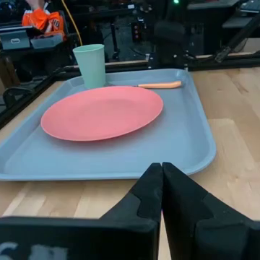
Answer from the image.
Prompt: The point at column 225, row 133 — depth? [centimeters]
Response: ~39.3 cm

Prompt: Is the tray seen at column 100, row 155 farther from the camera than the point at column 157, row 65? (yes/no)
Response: No

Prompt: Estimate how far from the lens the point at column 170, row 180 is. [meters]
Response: ~0.085 m

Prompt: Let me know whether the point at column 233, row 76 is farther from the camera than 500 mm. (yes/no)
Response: Yes

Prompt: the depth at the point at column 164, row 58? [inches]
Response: ~26.9 in

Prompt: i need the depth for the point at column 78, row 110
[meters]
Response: ~0.528 m

